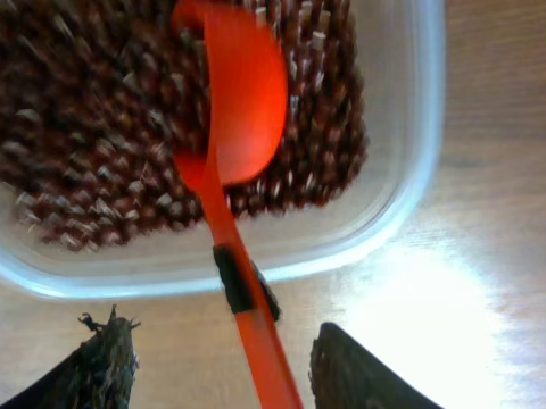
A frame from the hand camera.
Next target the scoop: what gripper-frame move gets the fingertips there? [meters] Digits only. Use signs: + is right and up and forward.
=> [+0.006, +0.060, +0.058]
